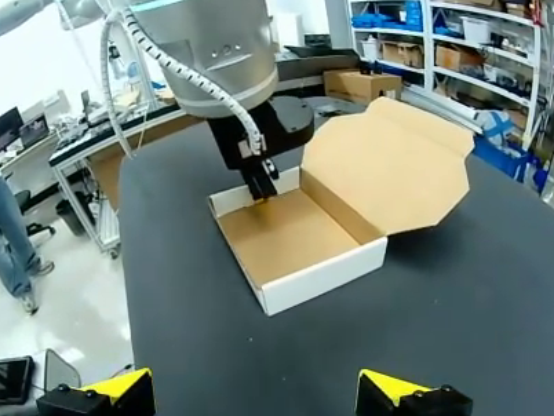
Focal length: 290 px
**I'm trying to tell which is farther from the camera, the box at 295,237 or pixel 104,299.**
pixel 104,299

**I'm trying to tell which is farther from the camera, the lid at 392,165 or pixel 456,350.**
lid at 392,165

**I'm trying to tell which is farther from the camera, pixel 478,375 or pixel 489,181.**
pixel 489,181

